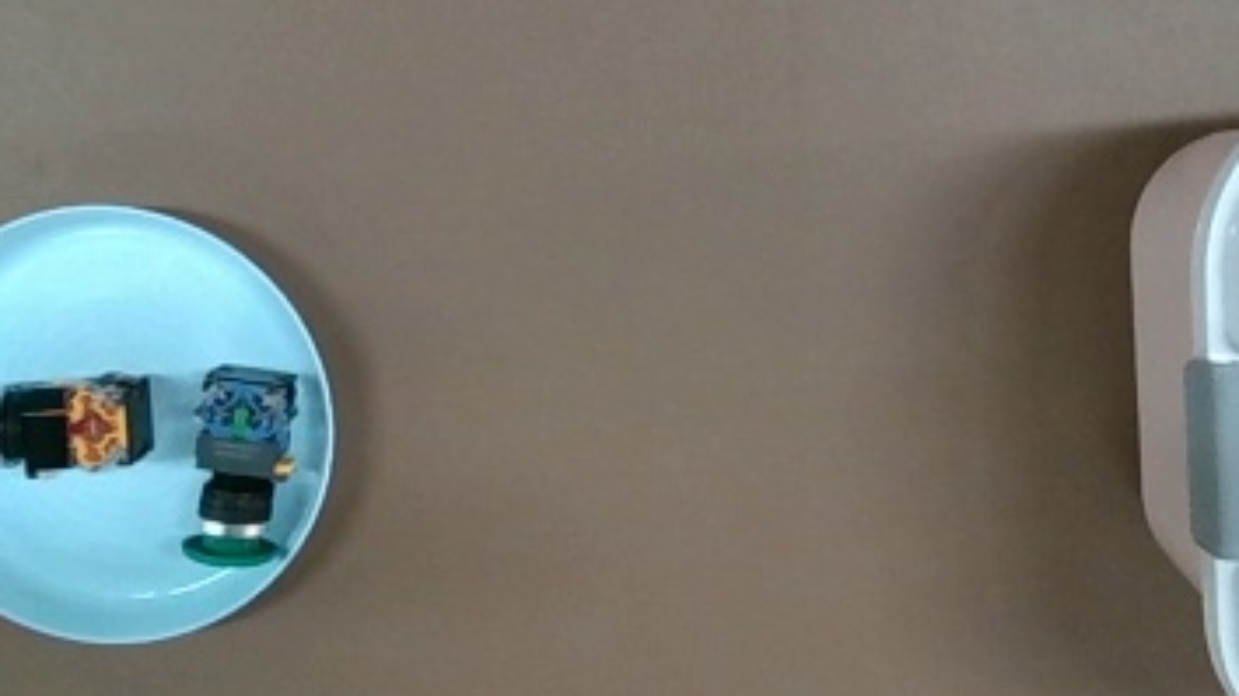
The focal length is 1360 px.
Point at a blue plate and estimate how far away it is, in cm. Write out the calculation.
Location: (78, 292)
Edge pixels: (106, 208), (106, 641)
Size in the image = 641 - 208 = 433 px
Actual size: about 18.2 cm
Distance = focal length * actual size / size in the image = 1360 * 18.2 / 433 = 57.2 cm
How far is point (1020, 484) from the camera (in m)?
0.585
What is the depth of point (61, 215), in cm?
54.6
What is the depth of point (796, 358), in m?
0.576
